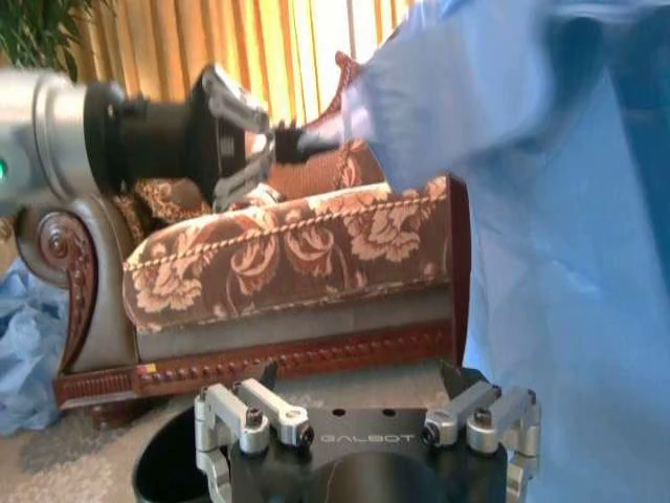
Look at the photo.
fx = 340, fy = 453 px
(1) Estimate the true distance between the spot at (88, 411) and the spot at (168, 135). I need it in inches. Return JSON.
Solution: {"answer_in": 45.2}
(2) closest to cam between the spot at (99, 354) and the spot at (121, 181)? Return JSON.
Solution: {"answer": "spot at (121, 181)"}
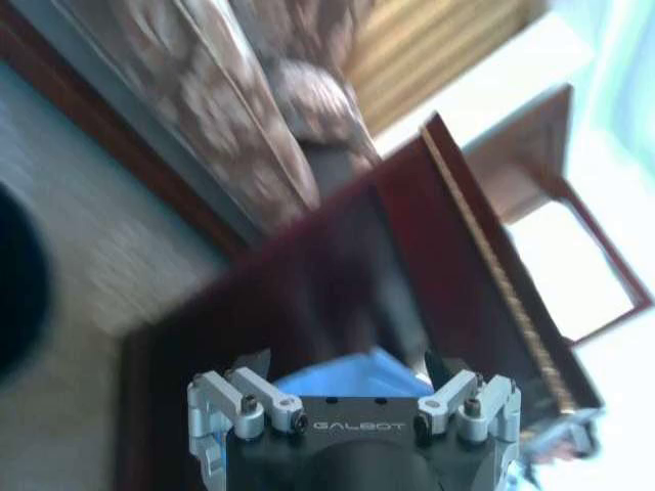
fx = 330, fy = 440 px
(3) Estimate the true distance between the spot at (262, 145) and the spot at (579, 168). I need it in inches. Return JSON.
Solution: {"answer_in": 113.8}
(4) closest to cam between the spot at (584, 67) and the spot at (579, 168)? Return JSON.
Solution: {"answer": "spot at (584, 67)"}
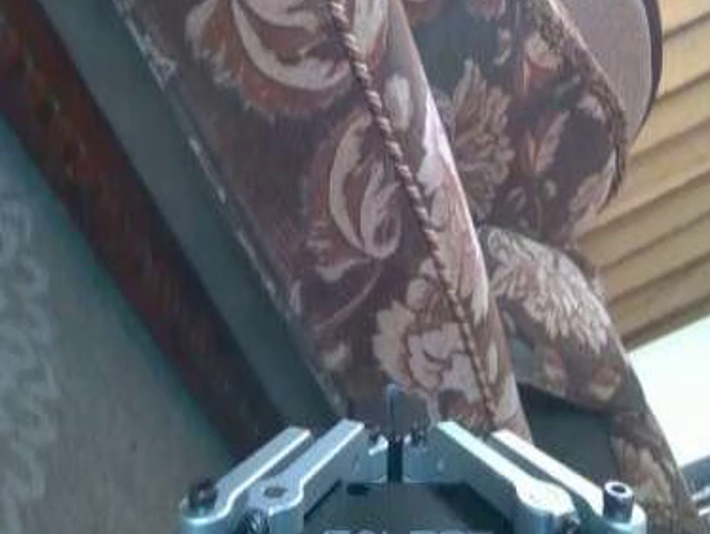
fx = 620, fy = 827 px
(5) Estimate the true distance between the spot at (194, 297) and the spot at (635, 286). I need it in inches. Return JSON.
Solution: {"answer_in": 103.6}
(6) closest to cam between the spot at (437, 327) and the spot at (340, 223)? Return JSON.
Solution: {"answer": "spot at (340, 223)"}
